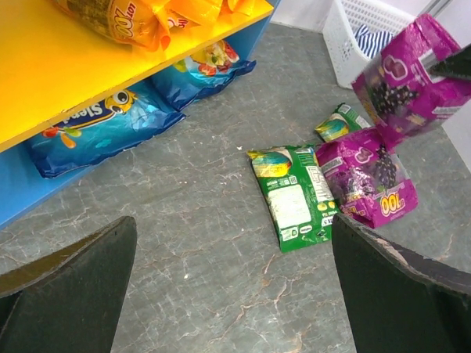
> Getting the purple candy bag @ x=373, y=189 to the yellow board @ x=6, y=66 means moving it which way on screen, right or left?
left
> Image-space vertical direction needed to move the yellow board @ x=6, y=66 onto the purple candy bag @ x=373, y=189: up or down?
down
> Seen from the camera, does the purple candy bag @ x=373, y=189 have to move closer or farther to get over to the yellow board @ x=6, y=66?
closer
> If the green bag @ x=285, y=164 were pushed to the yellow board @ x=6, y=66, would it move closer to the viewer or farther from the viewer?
closer
